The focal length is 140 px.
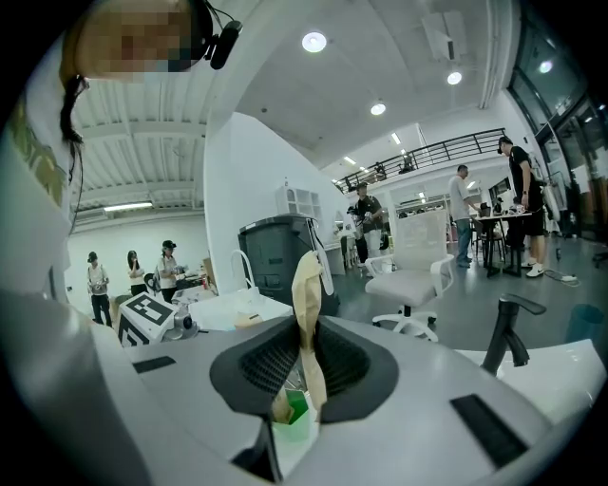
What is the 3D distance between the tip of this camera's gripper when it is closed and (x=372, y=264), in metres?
1.145

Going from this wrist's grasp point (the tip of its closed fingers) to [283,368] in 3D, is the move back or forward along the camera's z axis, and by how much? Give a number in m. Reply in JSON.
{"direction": "back", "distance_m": 0.028}

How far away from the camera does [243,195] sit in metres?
2.089

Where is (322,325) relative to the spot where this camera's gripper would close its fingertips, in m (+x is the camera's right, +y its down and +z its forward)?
(0.018, 0.004, -0.012)

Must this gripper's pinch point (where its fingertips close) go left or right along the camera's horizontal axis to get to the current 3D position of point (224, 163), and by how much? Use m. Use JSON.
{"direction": "left", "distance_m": 0.790}

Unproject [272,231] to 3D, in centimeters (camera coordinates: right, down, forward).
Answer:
(-26.6, -10.8, 107.6)

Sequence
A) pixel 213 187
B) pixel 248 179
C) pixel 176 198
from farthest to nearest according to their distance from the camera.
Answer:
pixel 176 198 → pixel 248 179 → pixel 213 187

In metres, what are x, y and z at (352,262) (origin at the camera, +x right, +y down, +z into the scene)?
(1.168, 0.437, 3.560)

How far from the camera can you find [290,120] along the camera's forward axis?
170.48 inches

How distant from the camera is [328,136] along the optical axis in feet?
17.634

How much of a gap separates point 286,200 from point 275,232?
1565 mm

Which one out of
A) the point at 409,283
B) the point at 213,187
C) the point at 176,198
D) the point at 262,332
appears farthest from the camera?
the point at 176,198

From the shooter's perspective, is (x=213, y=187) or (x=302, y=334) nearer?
(x=302, y=334)

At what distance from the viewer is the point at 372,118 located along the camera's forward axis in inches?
167.42

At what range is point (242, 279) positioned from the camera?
123.3cm

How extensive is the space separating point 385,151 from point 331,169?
9.524 ft

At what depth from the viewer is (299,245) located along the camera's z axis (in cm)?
110.4

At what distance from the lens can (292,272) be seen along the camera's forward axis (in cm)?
105.0

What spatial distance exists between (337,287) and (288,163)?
268.6 centimetres

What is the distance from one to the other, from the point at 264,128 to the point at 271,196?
1720 millimetres

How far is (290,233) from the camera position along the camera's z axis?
41.89 inches

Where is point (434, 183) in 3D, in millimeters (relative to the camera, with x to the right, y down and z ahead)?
(4778, -2318, 4097)

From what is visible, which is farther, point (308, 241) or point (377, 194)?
point (377, 194)

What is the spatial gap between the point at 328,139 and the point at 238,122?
4715 millimetres

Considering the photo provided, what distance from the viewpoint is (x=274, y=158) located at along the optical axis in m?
2.622

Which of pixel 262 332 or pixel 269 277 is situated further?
pixel 269 277

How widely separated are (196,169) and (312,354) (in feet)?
10.953
